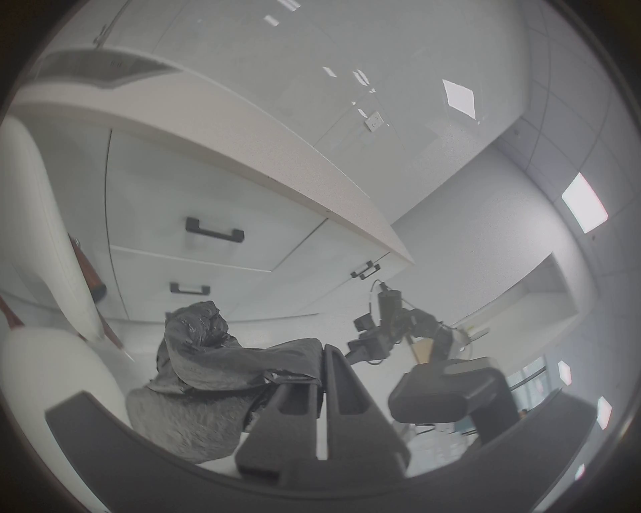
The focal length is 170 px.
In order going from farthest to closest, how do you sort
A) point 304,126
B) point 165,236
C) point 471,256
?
1. point 471,256
2. point 304,126
3. point 165,236

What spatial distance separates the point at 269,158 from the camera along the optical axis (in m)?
0.259

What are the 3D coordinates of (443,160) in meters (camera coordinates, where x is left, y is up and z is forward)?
(-0.993, 0.779, 1.109)

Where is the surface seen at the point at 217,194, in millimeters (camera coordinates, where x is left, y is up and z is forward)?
(152, 92, 224)

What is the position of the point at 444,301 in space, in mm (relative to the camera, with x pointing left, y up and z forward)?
(-1629, -586, 1946)

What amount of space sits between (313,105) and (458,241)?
2282 mm

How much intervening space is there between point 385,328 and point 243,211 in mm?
376

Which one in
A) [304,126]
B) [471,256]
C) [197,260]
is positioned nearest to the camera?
[197,260]

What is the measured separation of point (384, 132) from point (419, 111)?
0.262m

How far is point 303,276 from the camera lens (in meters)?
0.566

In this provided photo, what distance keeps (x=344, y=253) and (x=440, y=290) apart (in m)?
2.150

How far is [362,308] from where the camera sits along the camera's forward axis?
73.23 inches

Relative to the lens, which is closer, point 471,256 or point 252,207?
point 252,207

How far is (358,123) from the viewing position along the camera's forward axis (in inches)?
28.52

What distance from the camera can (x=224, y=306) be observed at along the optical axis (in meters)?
0.550

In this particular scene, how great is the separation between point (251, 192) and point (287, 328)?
3.203ft

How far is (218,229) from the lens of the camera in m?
0.278

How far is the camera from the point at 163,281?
31.9 cm

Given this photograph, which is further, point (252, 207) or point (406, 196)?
point (406, 196)

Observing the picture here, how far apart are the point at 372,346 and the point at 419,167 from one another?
4.372ft

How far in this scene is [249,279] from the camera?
0.457 metres

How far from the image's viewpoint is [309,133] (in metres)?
0.712

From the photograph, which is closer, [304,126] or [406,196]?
[304,126]
